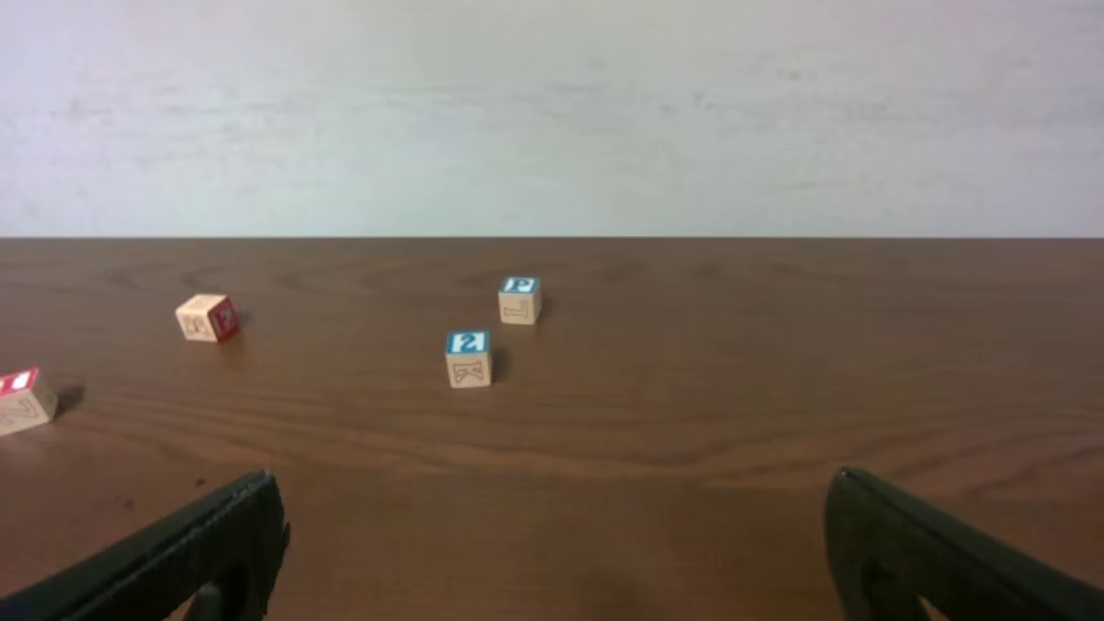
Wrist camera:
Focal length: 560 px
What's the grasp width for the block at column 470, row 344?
30mm
